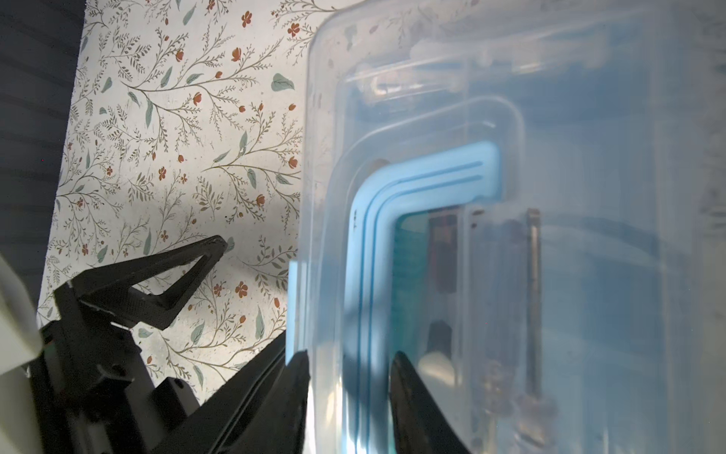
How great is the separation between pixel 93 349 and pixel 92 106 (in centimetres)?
48.4

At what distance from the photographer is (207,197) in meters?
0.30

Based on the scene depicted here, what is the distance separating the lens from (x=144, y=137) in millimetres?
344

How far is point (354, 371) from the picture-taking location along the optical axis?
0.10m

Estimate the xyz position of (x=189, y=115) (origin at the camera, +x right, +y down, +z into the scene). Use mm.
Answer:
(-223, -134, 313)

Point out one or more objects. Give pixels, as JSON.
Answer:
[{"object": "folded handle", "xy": [425, 172]}]

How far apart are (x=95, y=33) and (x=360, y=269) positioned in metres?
0.63

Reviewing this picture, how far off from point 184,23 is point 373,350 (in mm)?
446

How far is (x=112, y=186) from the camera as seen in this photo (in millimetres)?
366

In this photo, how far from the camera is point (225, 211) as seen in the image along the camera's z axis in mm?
286

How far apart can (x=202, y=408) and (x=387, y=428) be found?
0.262 feet

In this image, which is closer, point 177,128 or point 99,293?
point 99,293

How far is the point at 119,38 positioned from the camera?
0.38 m

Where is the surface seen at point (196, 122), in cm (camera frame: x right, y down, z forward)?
(-21.1, -12.4, 30.8)

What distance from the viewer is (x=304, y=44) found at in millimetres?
258

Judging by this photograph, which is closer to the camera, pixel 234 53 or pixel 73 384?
pixel 73 384

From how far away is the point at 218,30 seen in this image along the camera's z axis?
0.991ft

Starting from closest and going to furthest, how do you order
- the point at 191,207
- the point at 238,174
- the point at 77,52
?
1. the point at 238,174
2. the point at 191,207
3. the point at 77,52
